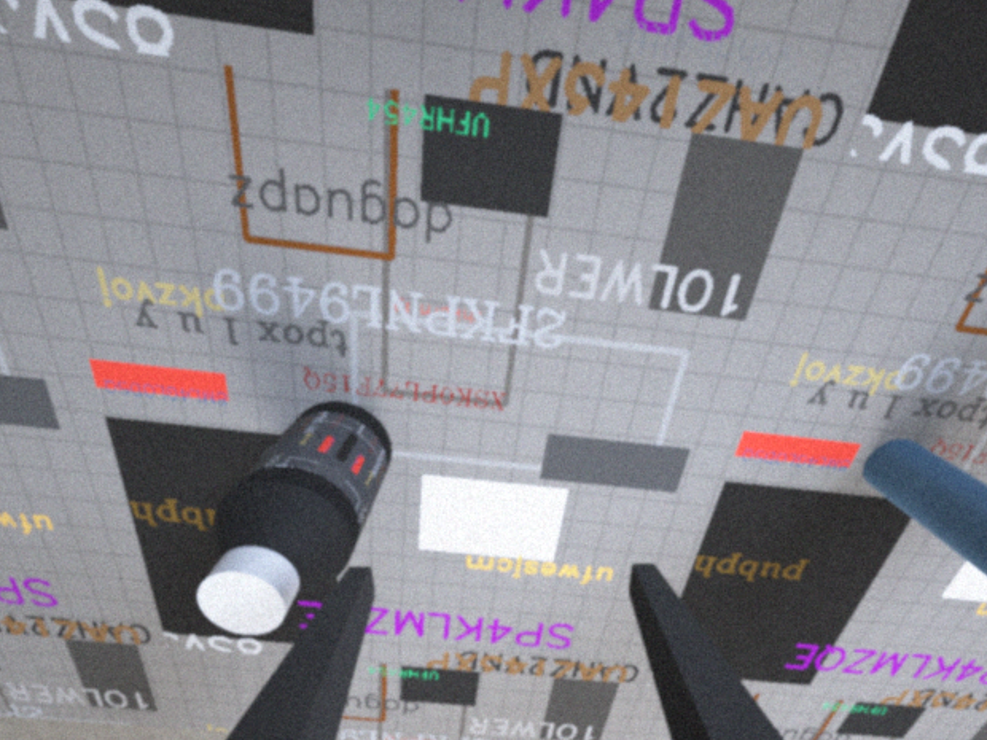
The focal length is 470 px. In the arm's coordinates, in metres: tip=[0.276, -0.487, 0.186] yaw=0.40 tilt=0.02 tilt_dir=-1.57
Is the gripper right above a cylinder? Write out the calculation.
Cylinder: pixel (975, 521)
Going straight down, the gripper lands at: (501, 384)
Error right in the picture ≈ 0.213 m
Error up in the picture ≈ -0.042 m
Picture right, in the arm's axes = (cos(yaw), sin(yaw)) = (cos(0.40), sin(0.40)) = (0.921, 0.389)
Picture up, in the arm's axes = (-sin(yaw), cos(yaw)) = (-0.389, 0.921)
Move = error right × picture right + error up × picture up = 0.213 × (0.921, 0.389) + (-0.042) × (-0.389, 0.921) = (0.213, 0.044) m
New position = tip + move = (0.276, -0.487) + (0.213, 0.044) = (0.489, -0.443) m
Length of the move = √(0.213² + 0.044²) = 0.217 m
Lined up (within 0.02 m)? 0.217 ≥ 0.02, so no
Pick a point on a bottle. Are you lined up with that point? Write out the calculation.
Bottle: pixel (295, 516)
Going straight down, the gripper lands at: (501, 384)
Error right in the picture ≈ -0.079 m
Error up in the picture ≈ -0.019 m
Picture right, in the arm's axes = (cos(yaw), sin(yaw)) = (cos(0.40), sin(0.40)) = (0.921, 0.389)
Picture up, in the arm's axes = (-sin(yaw), cos(yaw)) = (-0.389, 0.921)
Move = error right × picture right + error up × picture up = -0.079 × (0.921, 0.389) + (-0.019) × (-0.389, 0.921) = (-0.065, -0.048) m
New position = tip + move = (0.276, -0.487) + (-0.065, -0.048) = (0.211, -0.535) m
Length of the move = √((-0.065)² + (-0.048)²) = 0.081 m
Lined up (within 0.02 m)? 0.081 ≥ 0.02, so no
